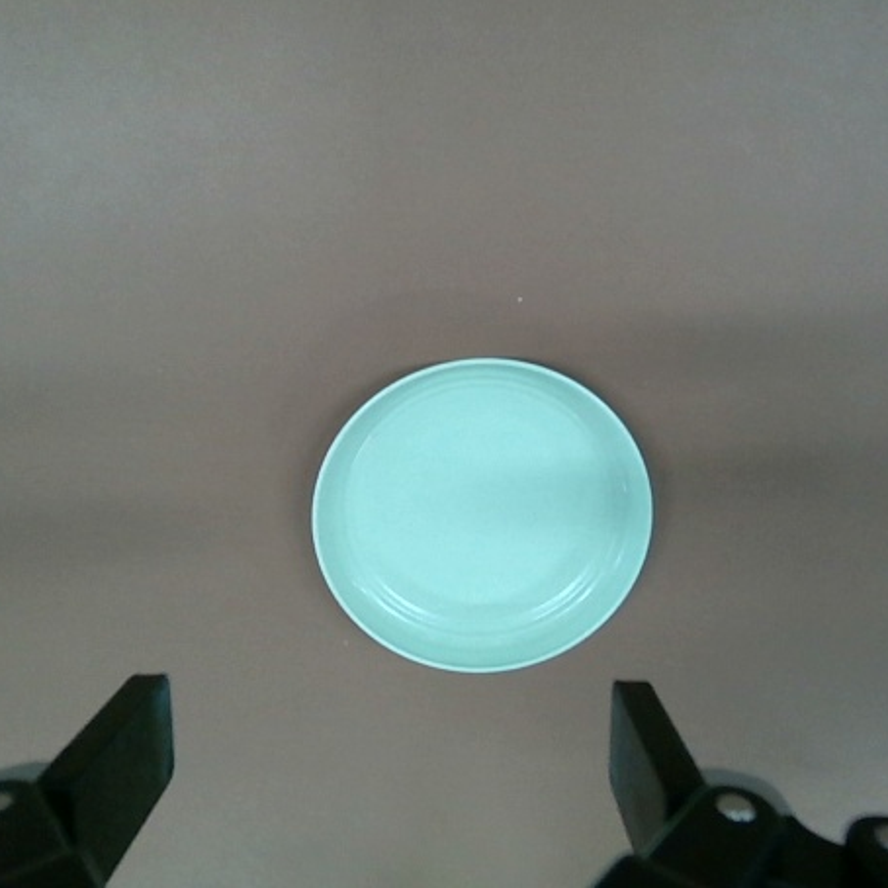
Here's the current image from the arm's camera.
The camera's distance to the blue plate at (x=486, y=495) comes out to 46.0 cm.
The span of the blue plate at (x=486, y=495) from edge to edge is 19.8 cm.
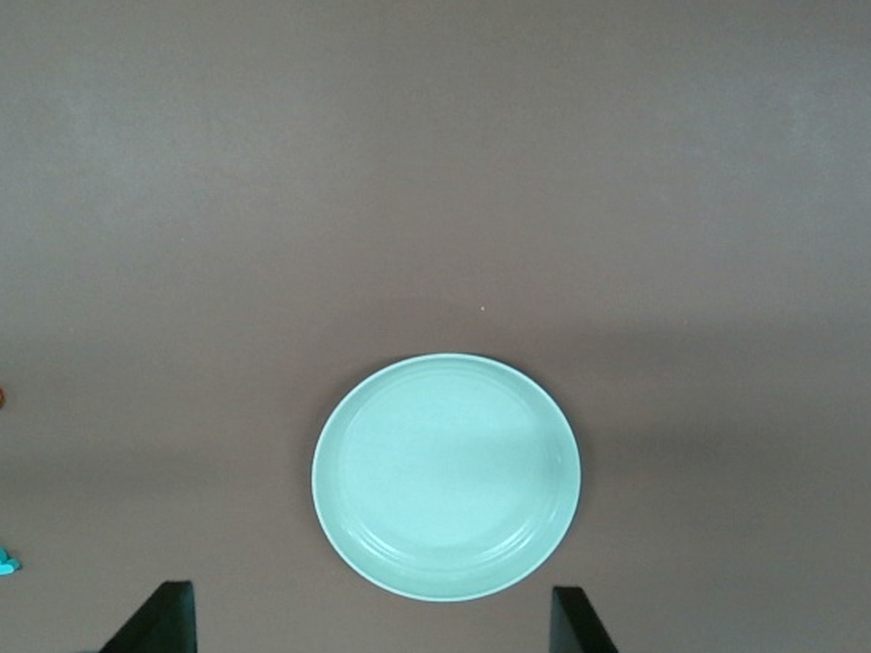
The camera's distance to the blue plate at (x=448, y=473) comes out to 46.9 cm.
